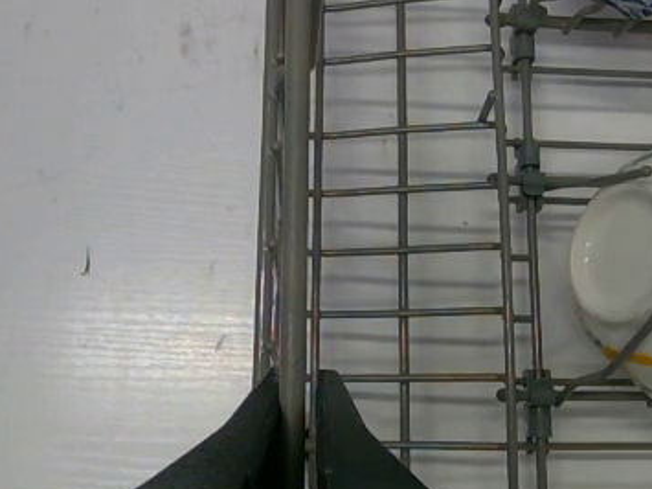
> How far is the spot at x=92, y=118 away from the spot at x=168, y=385 (millimeters)?
147
> Please tell me the depth of the spot at x=485, y=280 as seen from the camera. Give it in millimeters.
363
> distance from camera to the spot at x=168, y=385 (millimeters)?
350
